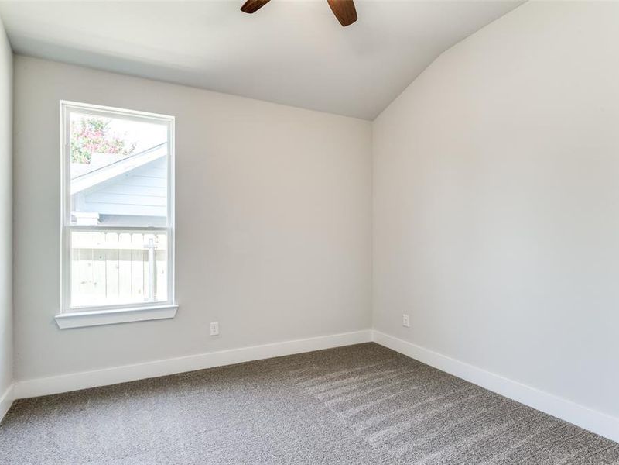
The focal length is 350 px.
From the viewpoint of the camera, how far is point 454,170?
304 centimetres

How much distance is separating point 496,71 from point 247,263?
2592 mm

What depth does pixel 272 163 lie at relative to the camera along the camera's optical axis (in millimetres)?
3425

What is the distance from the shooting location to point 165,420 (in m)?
2.23

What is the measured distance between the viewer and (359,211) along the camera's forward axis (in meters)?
3.93

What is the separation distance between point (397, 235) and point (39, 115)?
3.21m

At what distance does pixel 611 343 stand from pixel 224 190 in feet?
9.72

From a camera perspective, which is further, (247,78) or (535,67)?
(247,78)

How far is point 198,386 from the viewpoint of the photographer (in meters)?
2.73

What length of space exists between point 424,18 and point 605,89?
1284 mm

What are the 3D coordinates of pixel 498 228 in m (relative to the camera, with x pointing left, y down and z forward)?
(-1.45, -0.03, 2.71)

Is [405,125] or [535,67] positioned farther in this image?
[405,125]

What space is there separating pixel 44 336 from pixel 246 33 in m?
2.67

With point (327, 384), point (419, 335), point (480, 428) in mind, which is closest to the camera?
point (480, 428)

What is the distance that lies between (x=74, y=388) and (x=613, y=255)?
147 inches

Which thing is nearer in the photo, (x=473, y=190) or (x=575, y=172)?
(x=575, y=172)

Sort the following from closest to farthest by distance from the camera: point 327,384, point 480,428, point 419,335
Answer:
1. point 480,428
2. point 327,384
3. point 419,335

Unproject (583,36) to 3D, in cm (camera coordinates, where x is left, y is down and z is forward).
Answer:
(-170, -122, 221)

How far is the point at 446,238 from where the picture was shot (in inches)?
123

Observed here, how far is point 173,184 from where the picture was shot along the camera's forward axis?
2987 millimetres

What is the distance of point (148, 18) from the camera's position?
233 centimetres

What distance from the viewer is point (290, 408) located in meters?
2.42

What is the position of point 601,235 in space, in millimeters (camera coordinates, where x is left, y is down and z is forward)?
(-1752, 16, 2138)
